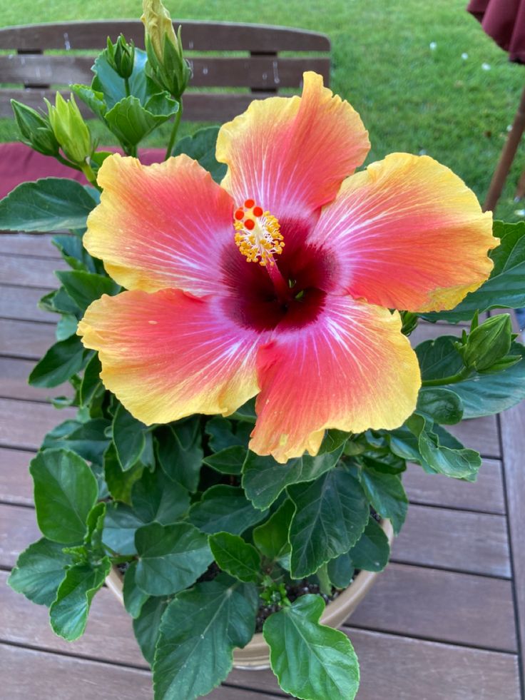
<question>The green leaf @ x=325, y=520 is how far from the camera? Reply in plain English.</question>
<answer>About 18.4 inches from the camera.</answer>
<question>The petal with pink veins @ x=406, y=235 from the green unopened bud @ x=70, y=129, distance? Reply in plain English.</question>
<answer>That's roughly 7.0 inches.</answer>
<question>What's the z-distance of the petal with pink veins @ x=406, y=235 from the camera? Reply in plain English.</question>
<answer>It's about 15.0 inches away.</answer>
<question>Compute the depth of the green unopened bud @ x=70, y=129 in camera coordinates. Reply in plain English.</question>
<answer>Roughly 17.6 inches from the viewpoint.</answer>
